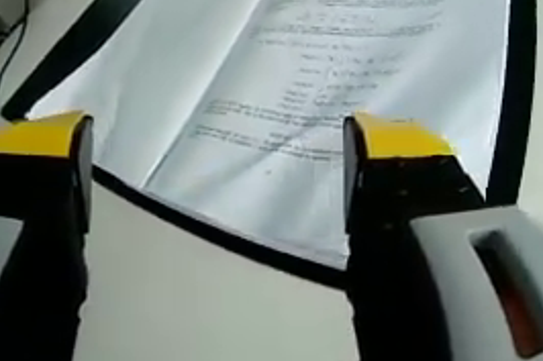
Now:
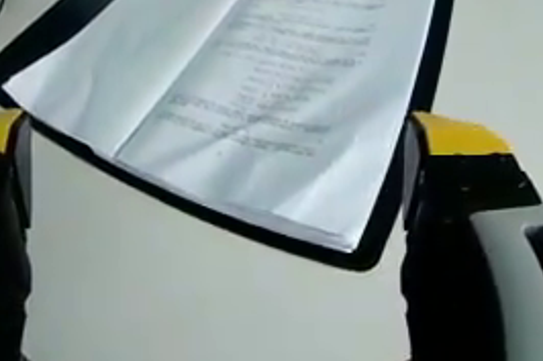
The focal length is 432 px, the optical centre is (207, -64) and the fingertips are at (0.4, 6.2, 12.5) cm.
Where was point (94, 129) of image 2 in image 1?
[121, 155]
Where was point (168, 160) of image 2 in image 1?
[208, 186]
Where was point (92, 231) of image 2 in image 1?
[129, 272]
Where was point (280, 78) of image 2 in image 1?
[336, 63]
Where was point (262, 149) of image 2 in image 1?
[324, 162]
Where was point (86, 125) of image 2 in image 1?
[113, 150]
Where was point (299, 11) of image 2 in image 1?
out of view
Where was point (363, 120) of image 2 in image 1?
[454, 103]
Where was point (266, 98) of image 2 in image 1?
[322, 93]
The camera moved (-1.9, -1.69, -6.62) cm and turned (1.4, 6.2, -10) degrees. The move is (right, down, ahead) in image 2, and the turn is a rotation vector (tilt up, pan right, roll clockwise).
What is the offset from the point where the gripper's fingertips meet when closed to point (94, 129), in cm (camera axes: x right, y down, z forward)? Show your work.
Match in image 1: (121, 155)
Lens distortion: large, but it mostly cancels out here
With the camera's turn undone = (121, 155) rotated by (-1.4, -6.2, 10) degrees = (30, 153)
Disparity in x = 30 - 94 = -64 px
Pixels from centre = 30 - 207 = -177 px
Depth = (focal length * move right - pixels from centre * move ahead) / disparity = (432 * (-1.9) - (-177) * (-6.62)) / (-64) = (-820.8 - 1171.74) / (-64) = -1992.54 / (-64) = 31.1 cm
Right of the camera: about -9.0 cm
Down from the camera: about 15.4 cm
Offset = (right, down, depth) - fingertips = (-9.0, 15.4, 31.1) - (0.4, 6.2, 12.5) = (-9.4, 9.2, 18.6) cm
Is that point where the fingertips would close? no
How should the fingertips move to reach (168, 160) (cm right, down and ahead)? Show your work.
Match in image 1: (208, 186)
Lens distortion: large, but it mostly cancels out here
With the camera's turn undone = (208, 186) rotated by (-1.4, -6.2, 10) degrees = (115, 195)
Disparity in x = 115 - 168 = -53 px
Pixels from centre = 115 - 207 = -92 px
Depth = (focal length * move right - pixels from centre * move ahead) / disparity = (432 * (-1.9) - (-92) * (-6.62)) / (-53) = (-820.8 - 609.04) / (-53) = -1429.84 / (-53) = 27.0 cm
Right of the camera: about -2.7 cm
Down from the camera: about 15.5 cm
Offset = (right, down, depth) - fingertips = (-2.7, 15.5, 27.0) - (0.4, 6.2, 12.5) = (-3.1, 9.3, 14.5) cm
Is that point where the fingertips would close? no
